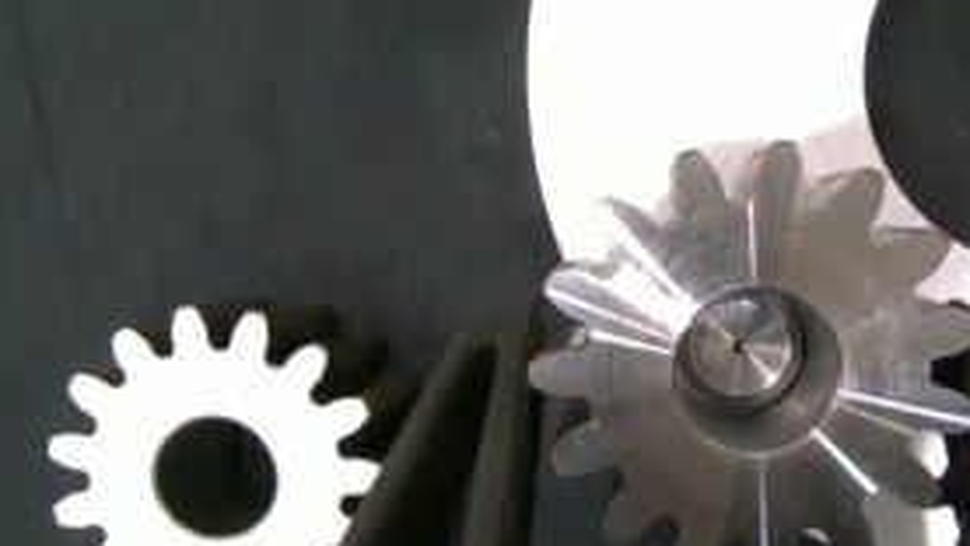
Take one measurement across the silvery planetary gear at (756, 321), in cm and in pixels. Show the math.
Actual size ≈ 3.7 cm
Opposite edges: (746, 543), (764, 148)
Size in pixels = √((764 - 746)² + (543 - 148)²) = 395 px
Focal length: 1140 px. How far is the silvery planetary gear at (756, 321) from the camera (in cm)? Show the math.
Depth = focal length · actual size / size in pixels = 1140 · 3.7 / 395 = 10.7 cm
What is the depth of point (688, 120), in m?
0.152
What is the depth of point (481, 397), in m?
0.107
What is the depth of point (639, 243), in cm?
10.5
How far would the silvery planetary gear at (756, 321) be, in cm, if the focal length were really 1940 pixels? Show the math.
Depth = focal length · actual size / size in pixels = 1940 · 3.7 / 395 = 18.2 cm
